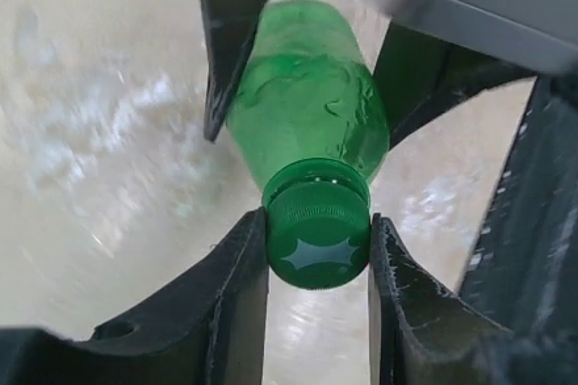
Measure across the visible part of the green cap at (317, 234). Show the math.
Real span ≈ 3.6 cm
Edge pixels: (317, 160), (317, 288)
Apparent span = 288 - 160 = 128 px
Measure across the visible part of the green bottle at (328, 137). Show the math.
Real span ≈ 5.4 cm
Edge pixels: (247, 162), (385, 120)
Apparent span = √((385 - 247)² + (162 - 120)²) = 144 px
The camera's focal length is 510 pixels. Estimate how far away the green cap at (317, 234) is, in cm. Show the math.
Distance = focal length × real span / apparent span = 510 × 3.6 / 128 = 14.3 cm
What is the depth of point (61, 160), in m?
0.298
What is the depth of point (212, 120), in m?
0.196
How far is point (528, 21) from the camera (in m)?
0.077
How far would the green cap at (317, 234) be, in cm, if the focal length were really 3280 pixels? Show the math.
Distance = focal length × real span / apparent span = 3280 × 3.6 / 128 = 92.2 cm
